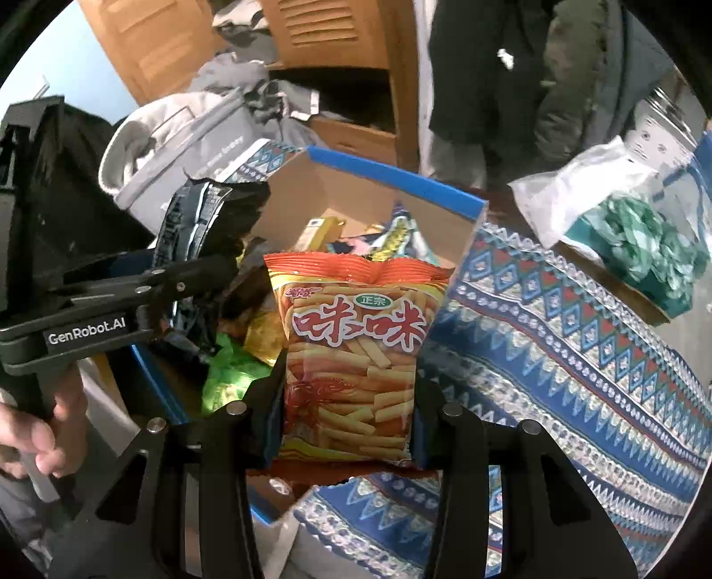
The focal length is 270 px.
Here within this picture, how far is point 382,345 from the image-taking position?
0.088m

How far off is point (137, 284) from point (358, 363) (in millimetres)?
92

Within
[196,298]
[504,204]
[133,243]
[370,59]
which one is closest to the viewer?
[196,298]

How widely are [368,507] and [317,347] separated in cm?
21.7

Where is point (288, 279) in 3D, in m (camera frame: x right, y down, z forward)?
(-0.023, -0.003, 0.110)

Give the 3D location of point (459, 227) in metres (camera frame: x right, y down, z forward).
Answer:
(0.114, -0.061, 0.253)

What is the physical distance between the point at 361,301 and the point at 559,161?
46.4cm

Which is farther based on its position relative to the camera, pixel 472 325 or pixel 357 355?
pixel 472 325

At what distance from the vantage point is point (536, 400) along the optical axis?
214mm

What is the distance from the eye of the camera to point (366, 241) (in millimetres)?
200

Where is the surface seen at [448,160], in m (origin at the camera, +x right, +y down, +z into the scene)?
(0.268, -0.328, 0.618)

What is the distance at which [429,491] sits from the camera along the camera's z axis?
19.4 cm

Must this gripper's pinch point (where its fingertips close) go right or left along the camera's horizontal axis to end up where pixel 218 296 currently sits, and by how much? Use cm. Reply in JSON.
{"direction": "left", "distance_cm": 7.4}

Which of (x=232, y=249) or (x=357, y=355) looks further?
(x=232, y=249)

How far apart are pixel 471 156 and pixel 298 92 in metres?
0.608

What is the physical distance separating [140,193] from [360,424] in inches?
22.33

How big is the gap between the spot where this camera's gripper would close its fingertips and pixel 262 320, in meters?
0.123

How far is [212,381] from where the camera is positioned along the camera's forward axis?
0.725 feet

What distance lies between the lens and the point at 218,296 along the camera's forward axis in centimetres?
14.7

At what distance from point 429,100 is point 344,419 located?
0.616 meters

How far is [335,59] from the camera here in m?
0.531

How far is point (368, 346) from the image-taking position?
88 millimetres

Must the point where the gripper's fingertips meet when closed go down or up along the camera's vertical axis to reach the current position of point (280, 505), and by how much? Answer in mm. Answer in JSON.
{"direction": "down", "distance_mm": 125}

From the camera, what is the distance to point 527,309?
0.806 ft

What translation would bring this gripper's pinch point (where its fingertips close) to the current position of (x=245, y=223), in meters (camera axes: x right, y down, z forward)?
(-0.060, -0.074, 0.023)

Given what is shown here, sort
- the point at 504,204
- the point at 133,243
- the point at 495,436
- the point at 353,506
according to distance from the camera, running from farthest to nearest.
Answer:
the point at 504,204
the point at 133,243
the point at 353,506
the point at 495,436

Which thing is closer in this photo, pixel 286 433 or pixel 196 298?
pixel 286 433
